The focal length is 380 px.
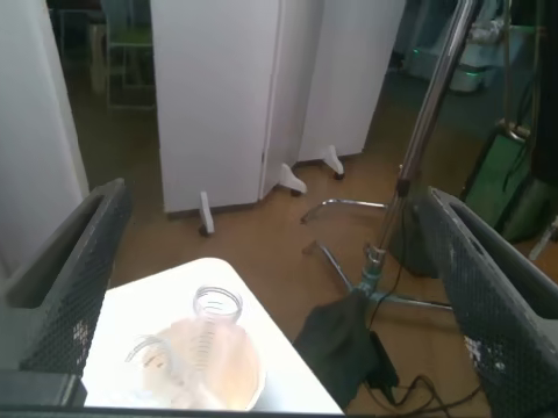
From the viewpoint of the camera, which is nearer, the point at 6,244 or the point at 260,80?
the point at 6,244

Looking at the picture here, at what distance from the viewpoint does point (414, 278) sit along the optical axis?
142.7cm

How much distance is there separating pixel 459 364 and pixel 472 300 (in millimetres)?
1257

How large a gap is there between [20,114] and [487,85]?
3737mm

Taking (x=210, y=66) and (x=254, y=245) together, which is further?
(x=254, y=245)

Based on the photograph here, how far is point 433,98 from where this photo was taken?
796mm

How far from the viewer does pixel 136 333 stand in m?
0.324

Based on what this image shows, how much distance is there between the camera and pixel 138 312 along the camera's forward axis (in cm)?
34.1

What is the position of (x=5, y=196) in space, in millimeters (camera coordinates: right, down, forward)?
(-679, -31, 868)

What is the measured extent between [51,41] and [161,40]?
0.443 m

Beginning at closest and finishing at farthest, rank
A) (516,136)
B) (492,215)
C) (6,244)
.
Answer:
(6,244) → (516,136) → (492,215)

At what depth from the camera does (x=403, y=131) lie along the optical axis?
2.450 m

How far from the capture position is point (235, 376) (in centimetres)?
22.2

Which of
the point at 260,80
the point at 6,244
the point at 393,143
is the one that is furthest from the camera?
the point at 393,143

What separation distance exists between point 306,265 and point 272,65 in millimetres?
712

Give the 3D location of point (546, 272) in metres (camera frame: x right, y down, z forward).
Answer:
(0.992, 0.237, 1.494)

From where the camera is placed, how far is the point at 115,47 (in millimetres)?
2121

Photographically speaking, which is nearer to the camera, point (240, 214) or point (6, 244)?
point (6, 244)

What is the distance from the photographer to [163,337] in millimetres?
231

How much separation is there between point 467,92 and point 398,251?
2.473 meters

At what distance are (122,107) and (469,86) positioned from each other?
2.762 metres

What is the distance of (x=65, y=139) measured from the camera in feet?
2.555

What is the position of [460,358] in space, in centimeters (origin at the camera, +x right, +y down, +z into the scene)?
(54.7, 45.3, 118.8)
